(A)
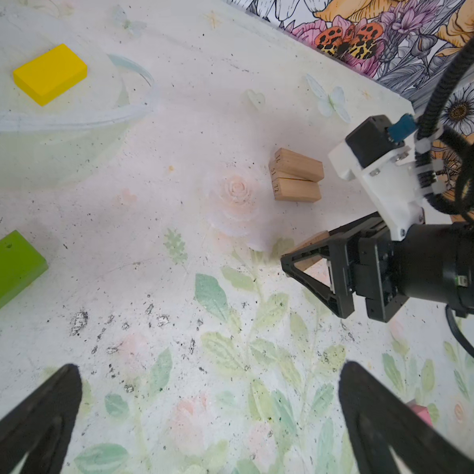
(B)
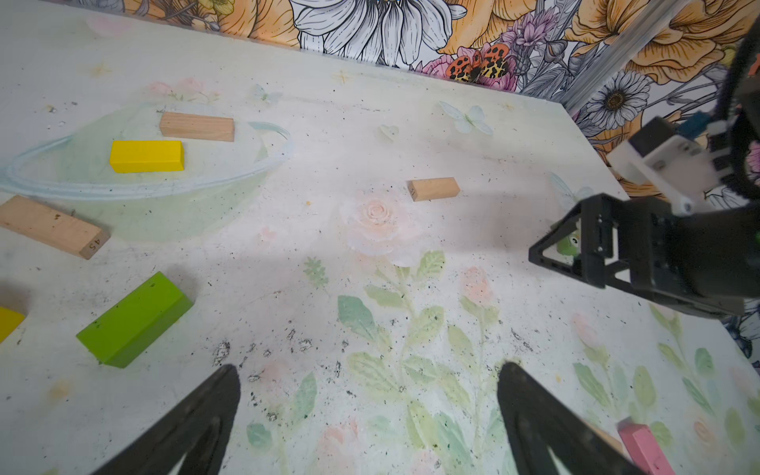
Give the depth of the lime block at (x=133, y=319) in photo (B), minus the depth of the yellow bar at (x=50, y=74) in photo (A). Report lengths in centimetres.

-5.3 cm

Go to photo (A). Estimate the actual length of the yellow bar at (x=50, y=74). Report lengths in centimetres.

6.3 cm

